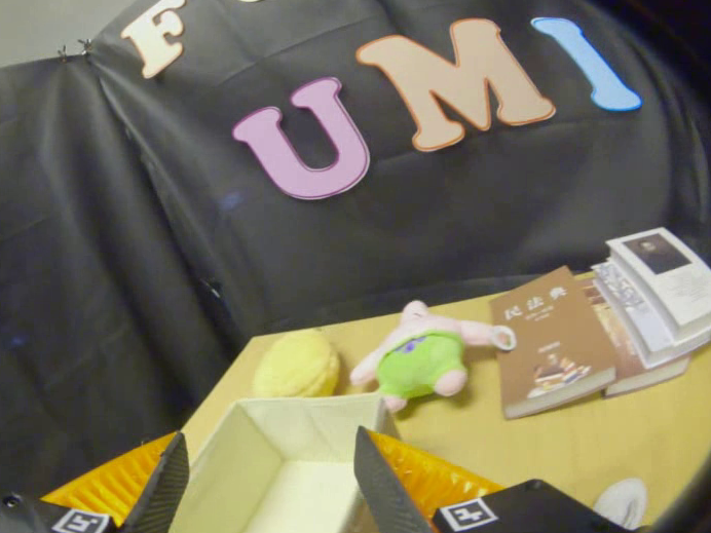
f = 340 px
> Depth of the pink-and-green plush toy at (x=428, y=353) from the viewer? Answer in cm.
about 45.5 centimeters
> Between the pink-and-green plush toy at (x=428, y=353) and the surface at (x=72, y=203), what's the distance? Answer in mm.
about 928 millimeters
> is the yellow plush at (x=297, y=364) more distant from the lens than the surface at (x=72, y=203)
no
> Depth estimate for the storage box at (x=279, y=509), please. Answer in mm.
about 324 millimeters
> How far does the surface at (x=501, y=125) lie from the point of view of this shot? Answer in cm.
about 64.7 centimeters
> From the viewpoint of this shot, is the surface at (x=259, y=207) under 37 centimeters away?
no
